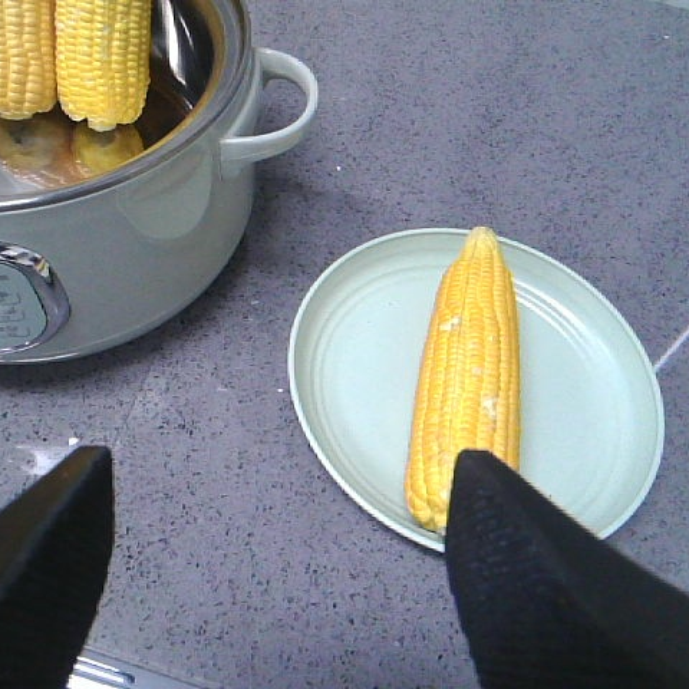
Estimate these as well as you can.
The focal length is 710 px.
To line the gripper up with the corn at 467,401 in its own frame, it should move 8.9cm to the right and 8.7cm down.
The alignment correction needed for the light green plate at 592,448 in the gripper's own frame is 16.1cm to the right and 12.4cm down.
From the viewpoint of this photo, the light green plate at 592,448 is 37.4cm away.
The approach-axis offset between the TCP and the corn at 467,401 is 20.4cm.
